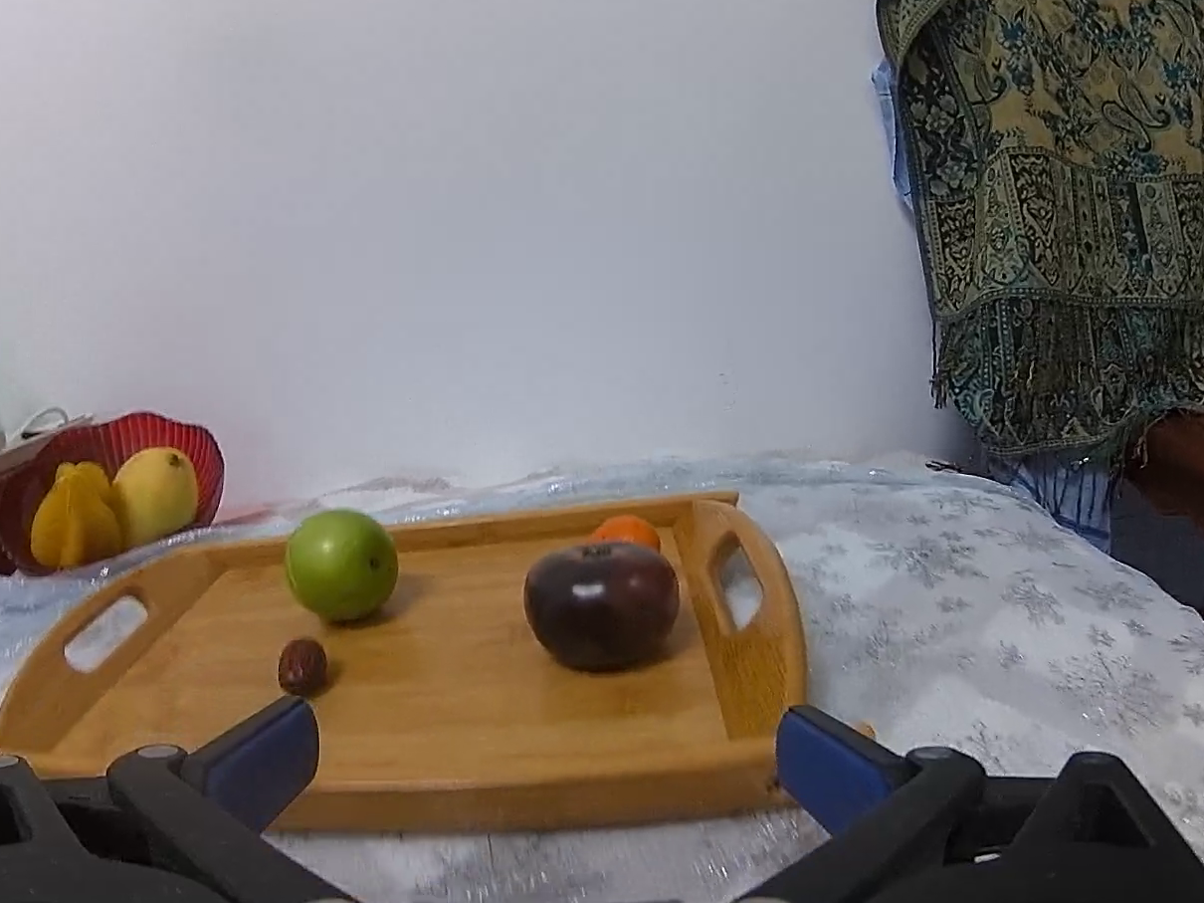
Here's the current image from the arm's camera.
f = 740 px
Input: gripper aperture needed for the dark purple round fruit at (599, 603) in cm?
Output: 6.4
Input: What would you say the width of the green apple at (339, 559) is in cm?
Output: 5.8
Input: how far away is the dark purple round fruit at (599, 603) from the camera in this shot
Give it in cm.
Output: 29.2
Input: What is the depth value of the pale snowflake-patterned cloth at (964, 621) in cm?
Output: 31.8
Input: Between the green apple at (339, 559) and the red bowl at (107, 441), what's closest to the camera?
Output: green apple
